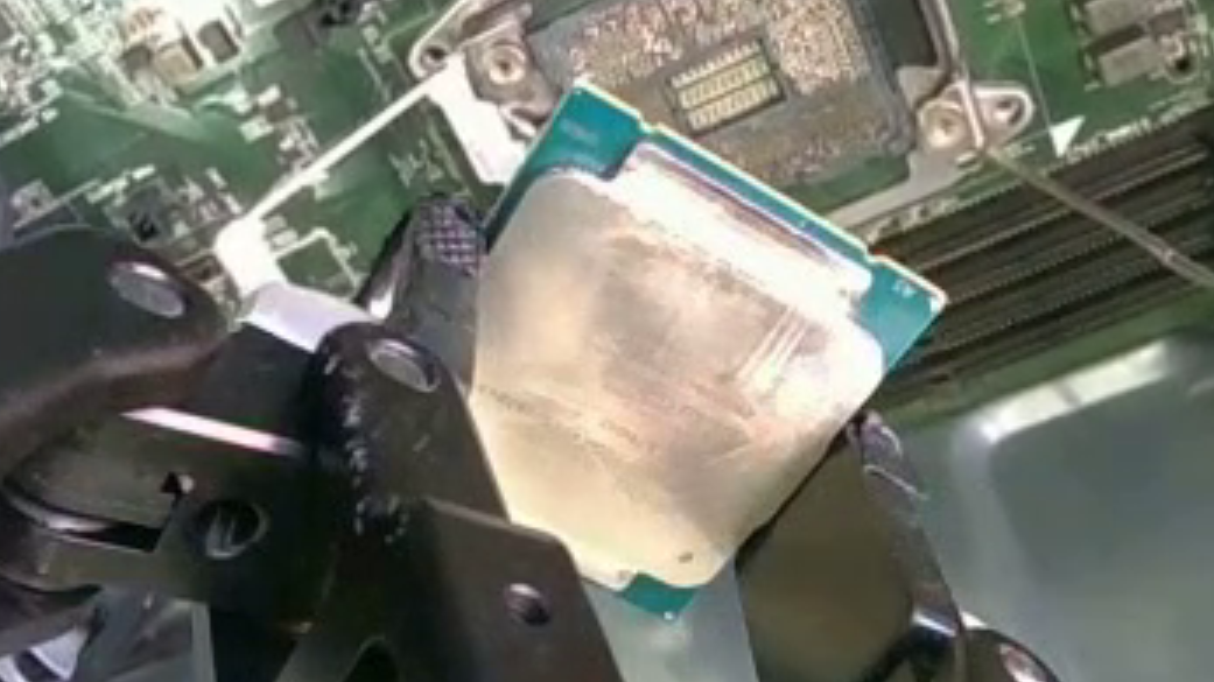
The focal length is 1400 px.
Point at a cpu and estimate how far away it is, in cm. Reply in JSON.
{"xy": [666, 351], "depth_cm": 14.2}
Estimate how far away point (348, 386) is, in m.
0.108
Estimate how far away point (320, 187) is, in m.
0.276
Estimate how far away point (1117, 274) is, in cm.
28.2
